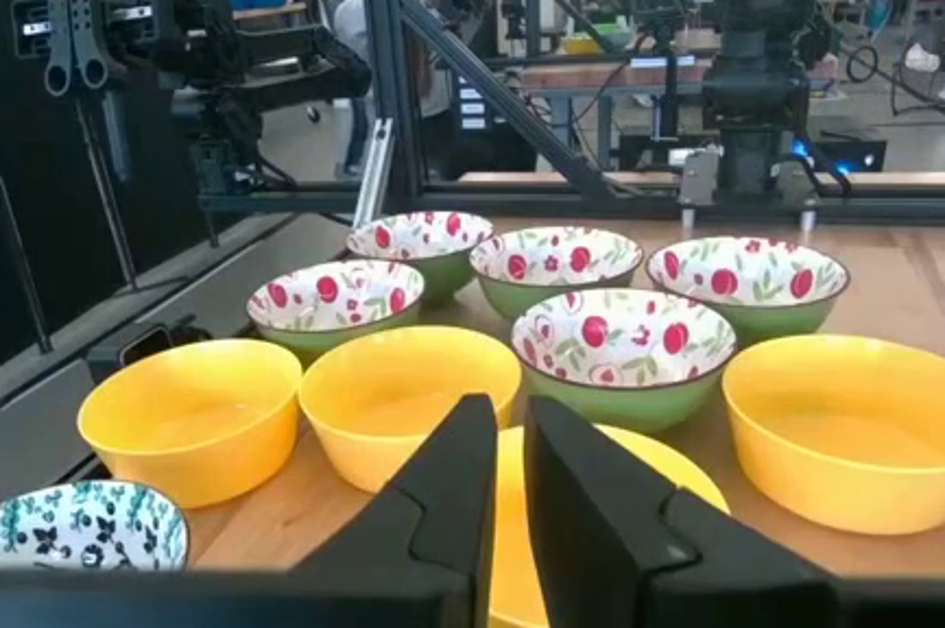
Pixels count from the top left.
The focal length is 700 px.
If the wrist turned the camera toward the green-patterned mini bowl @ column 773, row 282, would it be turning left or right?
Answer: Right
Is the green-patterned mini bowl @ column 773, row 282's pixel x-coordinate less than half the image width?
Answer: No
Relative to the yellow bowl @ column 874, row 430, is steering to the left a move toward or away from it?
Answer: Away from
